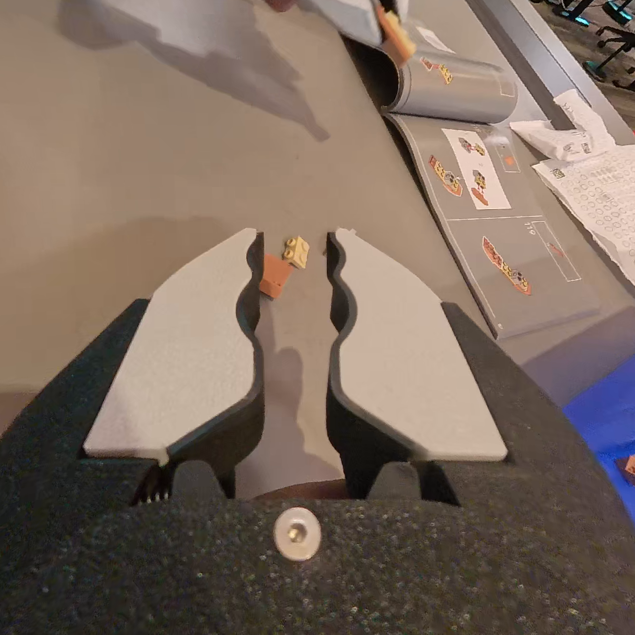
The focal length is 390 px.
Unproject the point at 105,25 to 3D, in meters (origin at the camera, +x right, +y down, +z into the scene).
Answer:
(-0.133, -0.183, 0.215)

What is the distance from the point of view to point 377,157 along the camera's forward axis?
0.278 meters

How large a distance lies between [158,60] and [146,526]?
26.7 centimetres

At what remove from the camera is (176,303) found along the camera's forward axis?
91 mm

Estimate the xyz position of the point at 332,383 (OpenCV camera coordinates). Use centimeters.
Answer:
(0.2, 1.2, 7.7)

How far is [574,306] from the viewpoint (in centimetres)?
30.3

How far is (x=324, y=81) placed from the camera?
287mm

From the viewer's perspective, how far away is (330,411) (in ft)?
0.258

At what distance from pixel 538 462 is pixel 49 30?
0.296 meters

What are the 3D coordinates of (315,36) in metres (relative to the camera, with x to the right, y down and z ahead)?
(-0.002, -0.240, 0.306)

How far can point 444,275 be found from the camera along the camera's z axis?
0.851ft

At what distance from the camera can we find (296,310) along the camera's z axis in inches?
7.97

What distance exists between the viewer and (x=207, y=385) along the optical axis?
7.5cm

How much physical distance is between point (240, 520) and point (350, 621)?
16 millimetres

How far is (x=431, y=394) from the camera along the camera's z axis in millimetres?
77

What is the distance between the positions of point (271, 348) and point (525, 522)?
0.138 m
